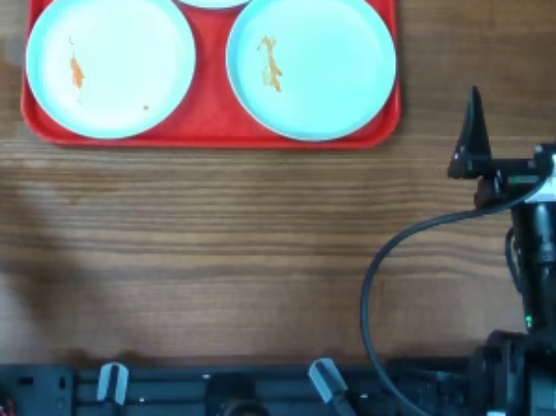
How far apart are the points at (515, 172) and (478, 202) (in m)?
0.055
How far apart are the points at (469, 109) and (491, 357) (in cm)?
20.9
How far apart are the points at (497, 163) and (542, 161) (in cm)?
3.6
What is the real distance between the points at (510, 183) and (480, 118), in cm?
6.2
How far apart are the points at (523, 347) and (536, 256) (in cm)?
7.2
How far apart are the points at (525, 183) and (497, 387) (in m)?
0.160
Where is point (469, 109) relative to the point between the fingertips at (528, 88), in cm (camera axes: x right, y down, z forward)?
-5.2, 1.8, 0.0
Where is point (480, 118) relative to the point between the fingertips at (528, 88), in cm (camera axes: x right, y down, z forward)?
-5.2, 2.5, -2.8
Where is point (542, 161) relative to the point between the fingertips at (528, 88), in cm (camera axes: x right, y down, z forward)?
-1.2, 5.8, -5.8
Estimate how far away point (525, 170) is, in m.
0.686
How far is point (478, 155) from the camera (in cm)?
69.3
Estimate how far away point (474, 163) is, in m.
0.691
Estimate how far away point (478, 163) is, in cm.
69.0
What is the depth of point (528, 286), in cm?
67.7
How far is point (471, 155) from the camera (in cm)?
69.3
